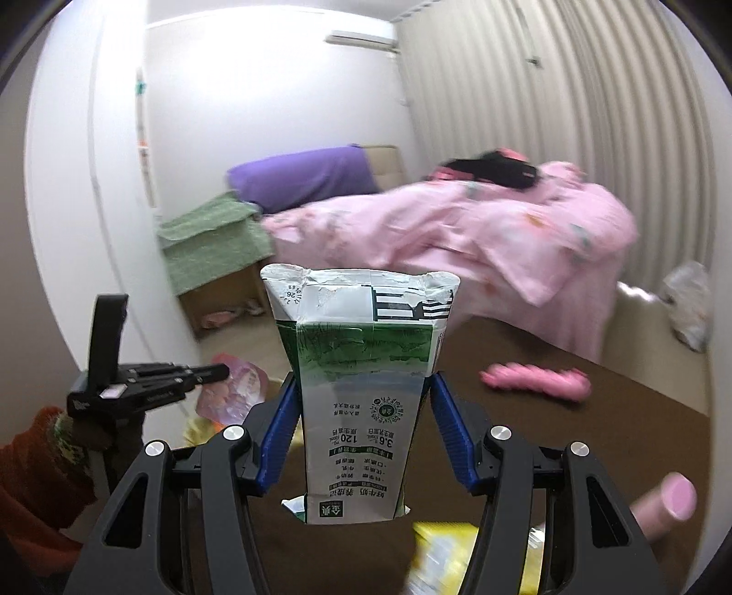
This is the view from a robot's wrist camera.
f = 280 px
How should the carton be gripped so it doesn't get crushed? Hold it gently by its sides with light, even pressure, since thin cardboard dents easily.
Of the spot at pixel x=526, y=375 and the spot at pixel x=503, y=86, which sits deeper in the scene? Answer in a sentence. In terms of distance to the camera, between the spot at pixel x=526, y=375 and the spot at pixel x=503, y=86 the larger belongs to the spot at pixel x=503, y=86.
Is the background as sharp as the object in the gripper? No, the background is blurrier, while the held object is fairly sharp.
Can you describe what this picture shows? A black gripper with blue pads holds an upside-down green-and-white carton over a brown surface in a bedroom, with a pink-covered bed behind and another gripper device at the left.
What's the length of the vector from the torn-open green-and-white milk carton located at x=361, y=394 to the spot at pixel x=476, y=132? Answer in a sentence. A string stretched from the torn-open green-and-white milk carton located at x=361, y=394 to the spot at pixel x=476, y=132 would measure 2641 millimeters.
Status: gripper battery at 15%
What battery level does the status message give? 15%
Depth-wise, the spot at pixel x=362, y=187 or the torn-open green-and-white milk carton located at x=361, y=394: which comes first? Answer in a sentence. Measured from the camera, the closer of the spot at pixel x=362, y=187 and the torn-open green-and-white milk carton located at x=361, y=394 is the torn-open green-and-white milk carton located at x=361, y=394.
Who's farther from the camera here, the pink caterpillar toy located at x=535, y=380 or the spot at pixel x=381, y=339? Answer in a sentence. Checking the pink caterpillar toy located at x=535, y=380 against the spot at pixel x=381, y=339, the farther from the camera turns out to be the pink caterpillar toy located at x=535, y=380.
